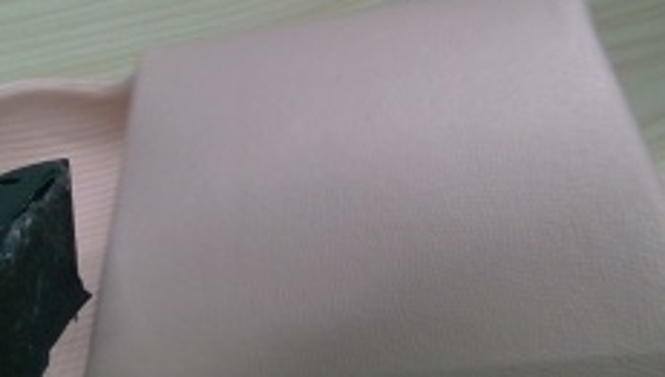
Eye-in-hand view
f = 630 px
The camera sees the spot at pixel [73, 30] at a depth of 8.2in.
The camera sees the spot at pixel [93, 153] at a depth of 6.4in.
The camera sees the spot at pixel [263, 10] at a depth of 8.9in.
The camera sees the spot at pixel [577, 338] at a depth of 2.9in.
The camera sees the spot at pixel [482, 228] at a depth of 3.2in.
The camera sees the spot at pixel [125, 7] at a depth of 8.7in.
